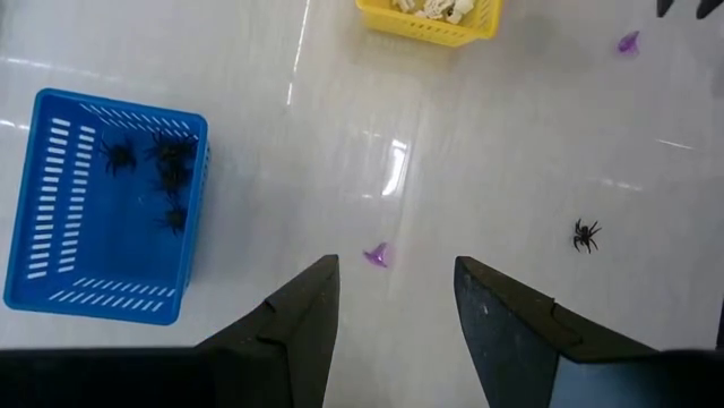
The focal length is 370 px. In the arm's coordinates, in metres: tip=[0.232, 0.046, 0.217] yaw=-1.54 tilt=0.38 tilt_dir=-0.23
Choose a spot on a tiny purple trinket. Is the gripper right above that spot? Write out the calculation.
Tiny purple trinket: pixel (376, 255)
Spot straight below the gripper: (351, 233)
Gap right in the image ≈ 0.022 m
Gap up in the image ≈ -0.021 m
Image right, in the arm's axes = (cos(yaw), sin(yaw)) = (cos(-1.54), sin(-1.54)) = (0.031, -1.000)
Image up, in the arm's axes = (-sin(yaw), cos(yaw)) = (1.000, 0.031)
Move = gap right × image right + gap up × image up = 0.022 × (0.031, -1.000) + (-0.021) × (1.000, 0.031) = (-0.020, -0.023) m
Target = tip + move = (0.232, 0.046) + (-0.020, -0.023) = (0.212, 0.023) m
Length of the move = √((-0.020)² + (-0.023)²) = 0.030 m
Lined up (within 0.02 m)? 0.030 ≥ 0.02, so no
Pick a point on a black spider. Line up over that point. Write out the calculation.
Black spider: pixel (174, 149)
Spot straight below the gripper: (351, 233)
Gap right in the image ≈ -0.149 m
Gap up in the image ≈ 0.072 m
Image right, in the arm's axes = (cos(yaw), sin(yaw)) = (cos(-1.54), sin(-1.54)) = (0.031, -1.000)
Image up, in the arm's axes = (-sin(yaw), cos(yaw)) = (1.000, 0.031)
Move = gap right × image right + gap up × image up = -0.149 × (0.031, -1.000) + 0.072 × (1.000, 0.031) = (0.067, 0.151) m
Target = tip + move = (0.232, 0.046) + (0.067, 0.151) = (0.299, 0.197) m
Length of the move = √(0.067² + 0.151²) = 0.165 m
Lined up before moving (within 0.02 m)? 0.165 ≥ 0.02, so no
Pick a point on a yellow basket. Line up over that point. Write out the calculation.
Yellow basket: pixel (386, 18)
Spot straight below the gripper: (351, 233)
Gap right in the image ≈ 0.025 m
Gap up in the image ≈ 0.174 m
Image right, in the arm's axes = (cos(yaw), sin(yaw)) = (cos(-1.54), sin(-1.54)) = (0.031, -1.000)
Image up, in the arm's axes = (-sin(yaw), cos(yaw)) = (1.000, 0.031)
Move = gap right × image right + gap up × image up = 0.025 × (0.031, -1.000) + 0.174 × (1.000, 0.031) = (0.175, -0.020) m
Target = tip + move = (0.232, 0.046) + (0.175, -0.020) = (0.407, 0.026) m
Length of the move = √(0.175² + (-0.020)²) = 0.176 m
Lined up before moving (within 0.02 m)? 0.176 ≥ 0.02, so no
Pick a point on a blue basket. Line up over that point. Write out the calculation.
Blue basket: pixel (102, 261)
Spot straight below the gripper: (351, 233)
Gap right in the image ≈ -0.209 m
Gap up in the image ≈ -0.022 m
Image right, in the arm's axes = (cos(yaw), sin(yaw)) = (cos(-1.54), sin(-1.54)) = (0.031, -1.000)
Image up, in the arm's axes = (-sin(yaw), cos(yaw)) = (1.000, 0.031)
Move = gap right × image right + gap up × image up = -0.209 × (0.031, -1.000) + (-0.022) × (1.000, 0.031) = (-0.028, 0.208) m
Target = tip + move = (0.232, 0.046) + (-0.028, 0.208) = (0.204, 0.254) m
Length of the move = √((-0.028)² + 0.208²) = 0.210 m
Lined up before moving (within 0.02 m)? 0.210 ≥ 0.02, so no
